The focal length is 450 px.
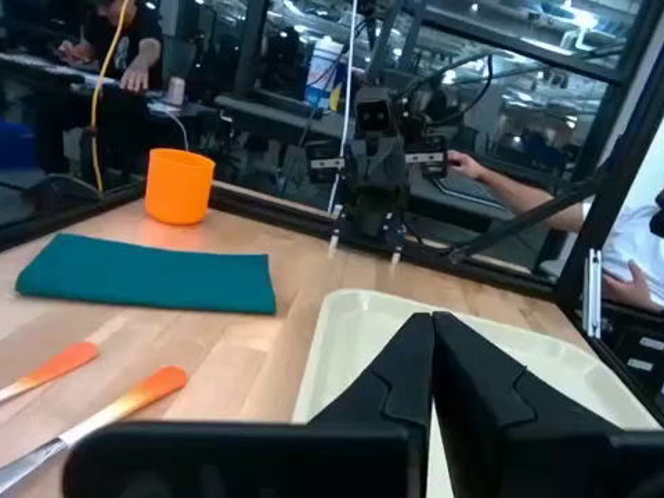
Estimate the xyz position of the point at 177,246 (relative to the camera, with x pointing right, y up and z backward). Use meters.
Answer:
(-0.197, 0.002, -0.600)

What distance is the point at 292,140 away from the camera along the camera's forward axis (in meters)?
1.107

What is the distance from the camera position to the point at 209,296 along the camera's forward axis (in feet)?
1.600

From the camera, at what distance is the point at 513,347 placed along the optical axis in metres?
0.540

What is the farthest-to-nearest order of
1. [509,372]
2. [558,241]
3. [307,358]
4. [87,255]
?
[558,241]
[87,255]
[307,358]
[509,372]

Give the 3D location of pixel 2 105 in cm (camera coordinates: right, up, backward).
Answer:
(-179.4, 78.3, -262.8)

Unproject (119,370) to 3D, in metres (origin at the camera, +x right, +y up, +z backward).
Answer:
(-0.162, -0.093, -0.359)

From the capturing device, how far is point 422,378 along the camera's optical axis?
69 mm

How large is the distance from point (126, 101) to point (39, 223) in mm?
1709

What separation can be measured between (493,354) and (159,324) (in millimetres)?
400

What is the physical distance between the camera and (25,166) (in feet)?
9.564

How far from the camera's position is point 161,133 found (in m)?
2.287

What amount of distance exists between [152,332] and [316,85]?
123.8 cm

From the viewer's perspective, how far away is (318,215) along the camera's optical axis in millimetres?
836

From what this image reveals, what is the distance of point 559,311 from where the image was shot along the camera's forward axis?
0.724m

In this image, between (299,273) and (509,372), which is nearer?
(509,372)

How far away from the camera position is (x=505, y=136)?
11.327ft

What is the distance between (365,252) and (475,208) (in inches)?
18.23

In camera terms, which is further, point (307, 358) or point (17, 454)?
point (307, 358)

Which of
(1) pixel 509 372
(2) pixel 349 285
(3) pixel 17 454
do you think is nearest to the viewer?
(1) pixel 509 372

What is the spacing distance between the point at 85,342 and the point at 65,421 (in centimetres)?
8.9

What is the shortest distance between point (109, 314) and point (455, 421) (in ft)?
1.355

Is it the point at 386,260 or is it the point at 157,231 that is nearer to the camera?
the point at 157,231
